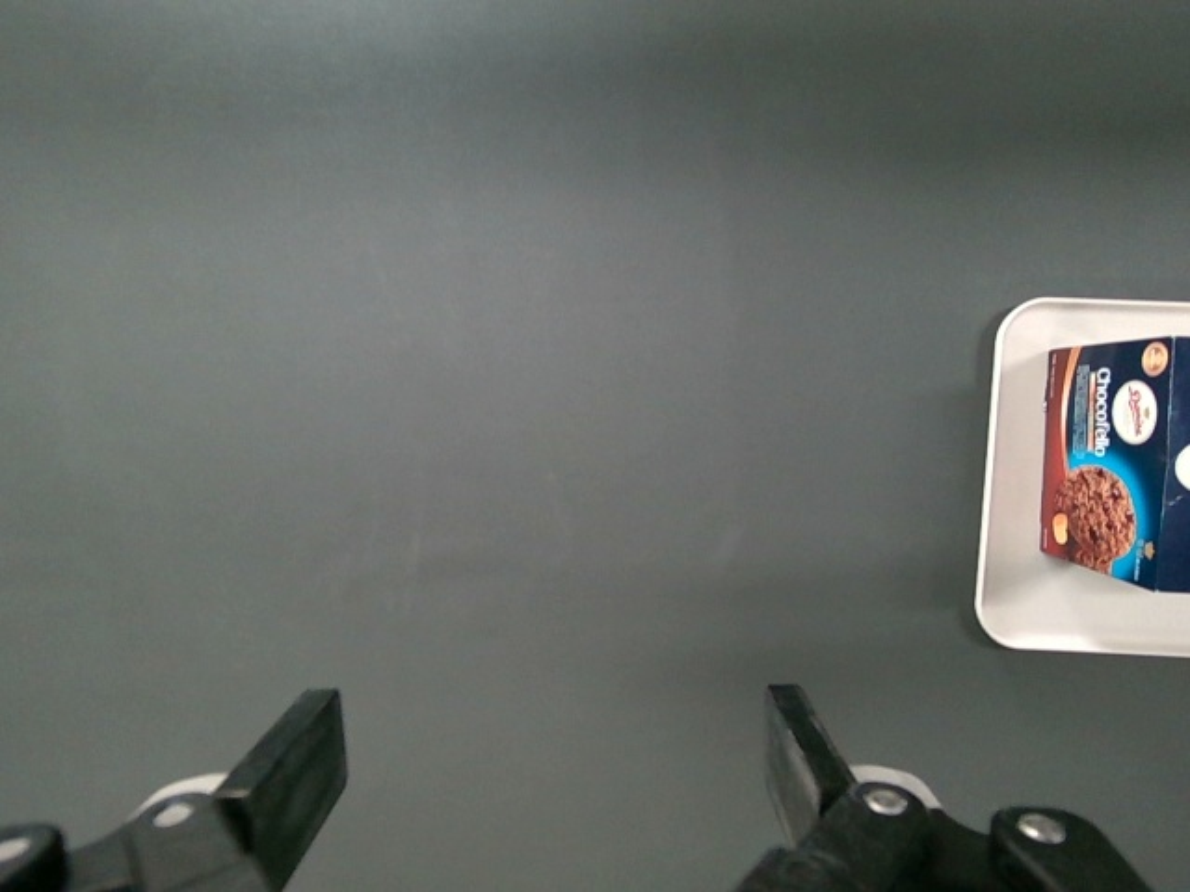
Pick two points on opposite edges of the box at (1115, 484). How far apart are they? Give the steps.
Real size: about 14.6 cm
Edge pixels: (1115, 344), (1115, 577)
Size in the image = 577 - 344 = 233 px
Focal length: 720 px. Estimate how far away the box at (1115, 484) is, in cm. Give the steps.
Distance from the camera = focal length * real size / size in the image = 720 * 14.6 / 233 = 45.1 cm
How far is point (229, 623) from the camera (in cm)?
54.7
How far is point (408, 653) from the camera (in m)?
0.545
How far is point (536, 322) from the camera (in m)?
0.530
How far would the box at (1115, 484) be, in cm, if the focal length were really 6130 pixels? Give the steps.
Distance from the camera = focal length * real size / size in the image = 6130 * 14.6 / 233 = 384.1 cm
